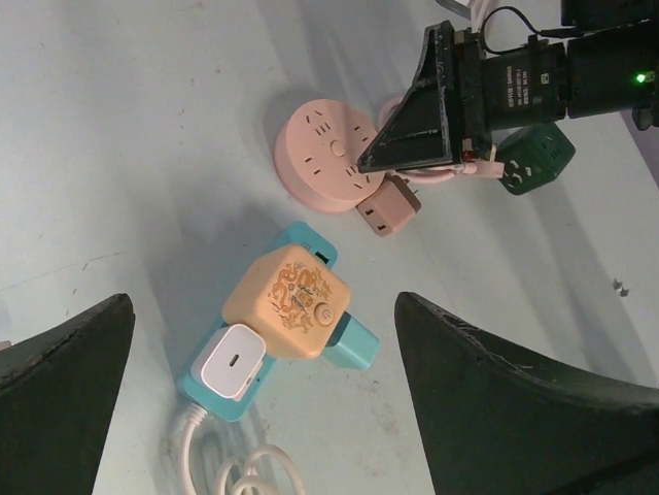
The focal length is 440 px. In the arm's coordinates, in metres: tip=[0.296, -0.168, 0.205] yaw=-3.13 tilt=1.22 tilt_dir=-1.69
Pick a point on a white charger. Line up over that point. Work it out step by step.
White charger: pixel (227, 366)
Spot straight below the gripper: (175, 351)
Gap right in the image ≈ 0.021 m
Gap up in the image ≈ -0.014 m
Image right, in the arm's axes = (cos(yaw), sin(yaw)) = (cos(-3.13), sin(-3.13)) = (-1.000, -0.012)
Image up, in the arm's axes = (-sin(yaw), cos(yaw)) = (0.012, -1.000)
Move = gap right × image right + gap up × image up = 0.021 × (-1.000, -0.012) + (-0.014) × (0.012, -1.000) = (-0.021, 0.014) m
Target = tip + move = (0.296, -0.168) + (-0.021, 0.014) = (0.275, -0.154) m
Distance to move = √((-0.021)² + 0.014²) = 0.025 m
Lined up to begin with (within 0.02 m)? 0.025 ≥ 0.02, so no
